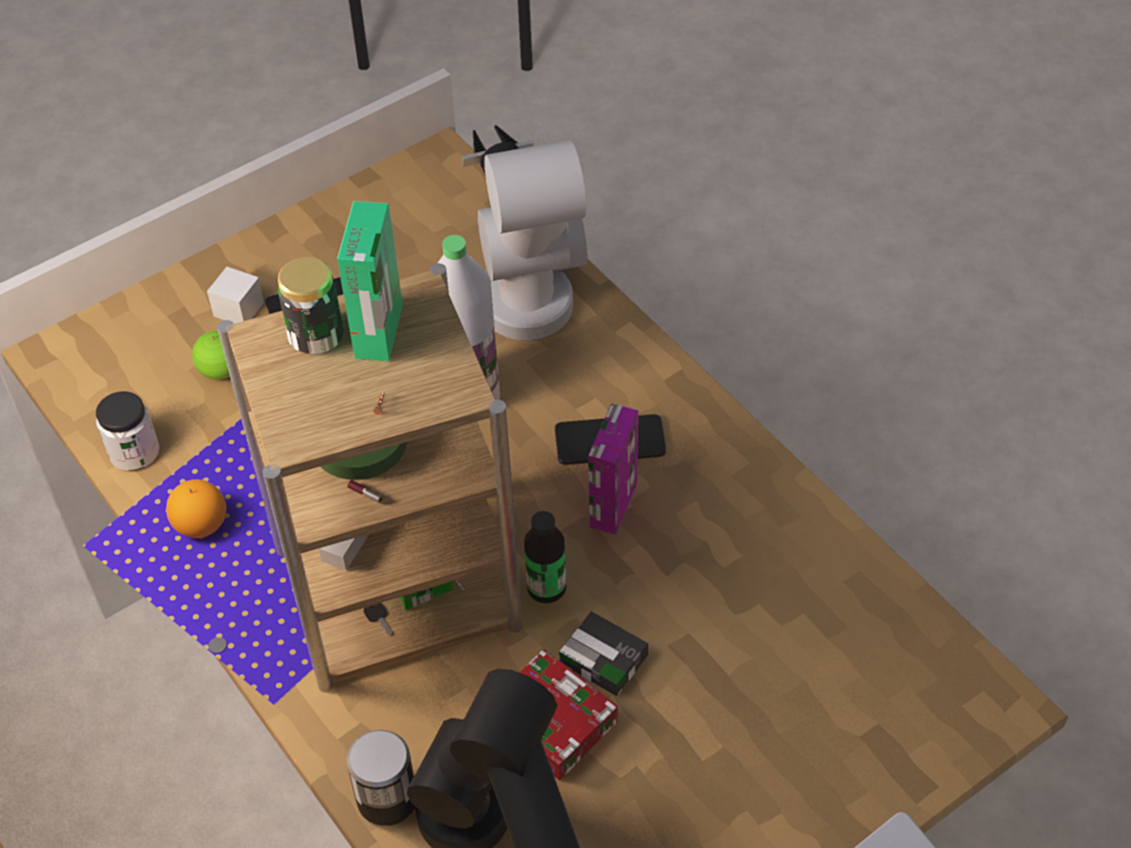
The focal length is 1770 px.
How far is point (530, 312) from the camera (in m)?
2.59
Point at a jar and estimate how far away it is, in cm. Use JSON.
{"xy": [126, 431], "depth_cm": 239.5}
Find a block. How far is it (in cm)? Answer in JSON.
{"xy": [236, 296], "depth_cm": 259.2}
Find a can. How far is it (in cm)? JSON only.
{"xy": [381, 776], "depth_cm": 203.8}
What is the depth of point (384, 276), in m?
1.91
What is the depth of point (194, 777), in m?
2.97
